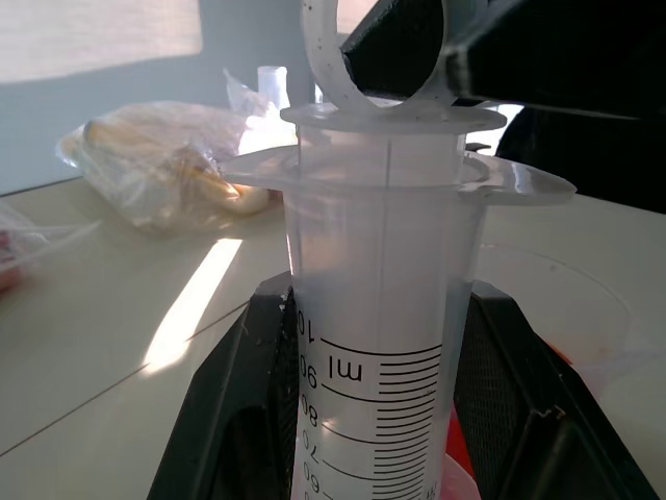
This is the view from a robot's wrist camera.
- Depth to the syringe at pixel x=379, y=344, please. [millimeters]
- ~74 millimeters
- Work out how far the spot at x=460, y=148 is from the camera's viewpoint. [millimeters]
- ~70 millimeters
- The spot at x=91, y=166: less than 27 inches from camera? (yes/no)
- yes
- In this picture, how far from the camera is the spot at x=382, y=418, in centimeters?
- ~7.9 centimeters
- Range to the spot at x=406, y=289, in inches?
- ~2.8 inches
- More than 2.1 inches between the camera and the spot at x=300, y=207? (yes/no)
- yes
